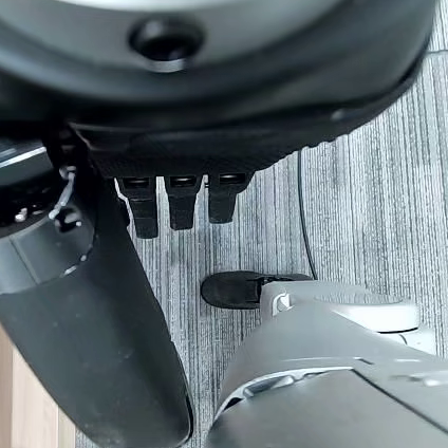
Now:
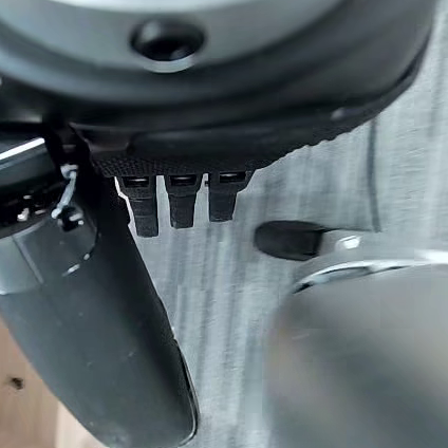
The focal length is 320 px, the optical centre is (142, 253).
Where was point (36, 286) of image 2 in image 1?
on the gripper
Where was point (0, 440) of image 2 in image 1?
out of view
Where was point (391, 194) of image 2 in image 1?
[313, 239]
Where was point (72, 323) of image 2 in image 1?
on the gripper
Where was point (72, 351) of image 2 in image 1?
on the gripper
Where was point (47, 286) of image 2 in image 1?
on the gripper
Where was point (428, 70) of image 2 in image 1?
hidden
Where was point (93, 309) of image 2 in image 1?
on the gripper
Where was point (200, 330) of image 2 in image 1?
hidden
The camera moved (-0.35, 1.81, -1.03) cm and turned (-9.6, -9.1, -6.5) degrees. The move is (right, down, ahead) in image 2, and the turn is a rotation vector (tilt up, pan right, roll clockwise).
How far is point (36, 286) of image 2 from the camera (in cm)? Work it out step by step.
In image 1: it moves with the camera, so can't triangulate
Depth by eye ~ 6.3 cm
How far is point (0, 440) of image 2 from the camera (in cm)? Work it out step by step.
In image 1: out of view, so can't triangulate
Depth by eye ~ 73.5 cm
